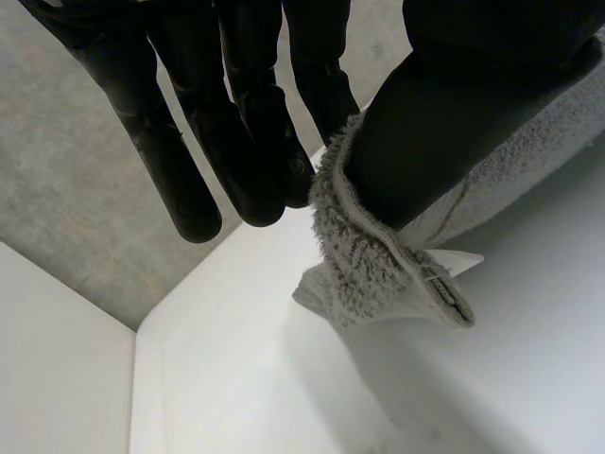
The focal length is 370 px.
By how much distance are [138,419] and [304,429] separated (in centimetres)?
31.1

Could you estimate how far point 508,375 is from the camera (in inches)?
9.87

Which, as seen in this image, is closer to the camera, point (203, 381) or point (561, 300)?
point (561, 300)

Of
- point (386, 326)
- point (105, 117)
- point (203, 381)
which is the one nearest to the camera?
point (386, 326)

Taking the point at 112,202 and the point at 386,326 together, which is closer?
the point at 386,326

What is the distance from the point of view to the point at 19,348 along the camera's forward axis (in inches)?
18.65

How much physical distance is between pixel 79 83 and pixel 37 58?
0.211ft

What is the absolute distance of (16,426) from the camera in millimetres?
389

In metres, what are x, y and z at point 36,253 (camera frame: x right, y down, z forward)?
(-0.477, 0.041, 0.657)

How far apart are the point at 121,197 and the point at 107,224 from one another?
58 millimetres

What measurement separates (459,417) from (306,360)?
0.17 metres

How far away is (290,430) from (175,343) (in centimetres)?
33.5

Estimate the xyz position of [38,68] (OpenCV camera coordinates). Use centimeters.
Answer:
(-42.3, -25.8, 58.7)

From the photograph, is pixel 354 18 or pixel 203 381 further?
pixel 354 18

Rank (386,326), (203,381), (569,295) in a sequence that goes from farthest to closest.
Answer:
(203,381) → (386,326) → (569,295)

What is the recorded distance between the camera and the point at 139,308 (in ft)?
2.47

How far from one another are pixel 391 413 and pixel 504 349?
0.315 ft

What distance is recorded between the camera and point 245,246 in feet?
2.30

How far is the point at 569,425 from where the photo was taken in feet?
0.70

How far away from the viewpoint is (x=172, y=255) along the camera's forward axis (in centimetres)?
75.0

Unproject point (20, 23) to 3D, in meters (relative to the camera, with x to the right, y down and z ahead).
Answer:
(-0.434, -0.317, 0.565)

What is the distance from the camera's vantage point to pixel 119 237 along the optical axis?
703 mm

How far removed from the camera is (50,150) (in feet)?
2.05
